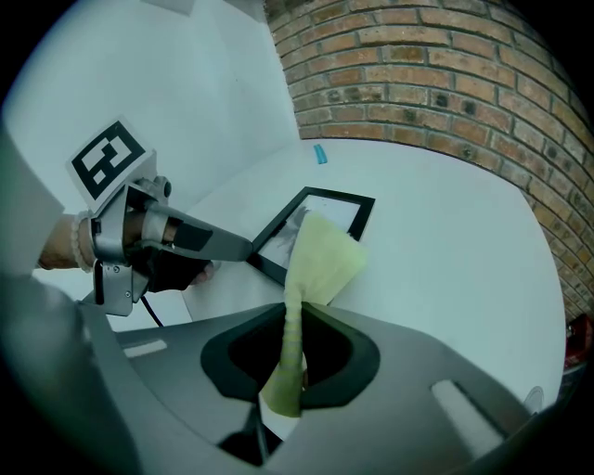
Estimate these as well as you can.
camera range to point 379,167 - 24.4 cm
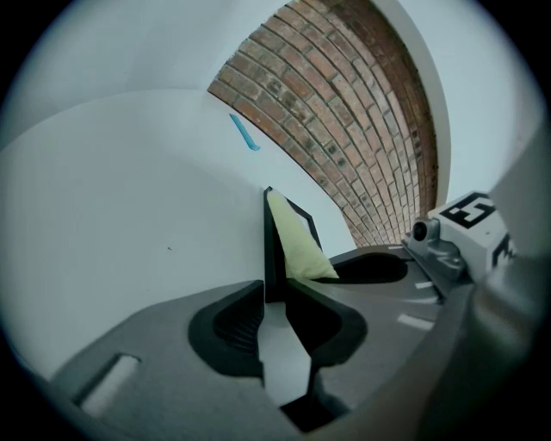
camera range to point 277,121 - 40.2 cm
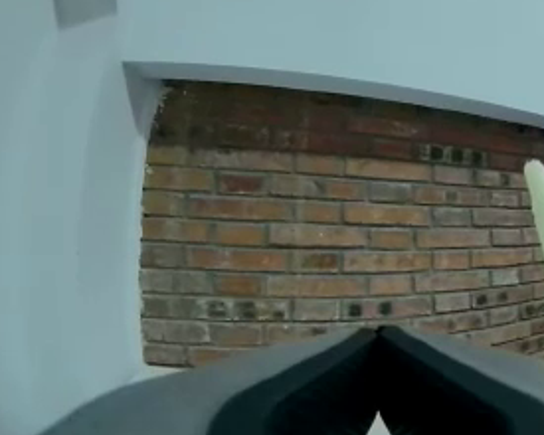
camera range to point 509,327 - 67.4 cm
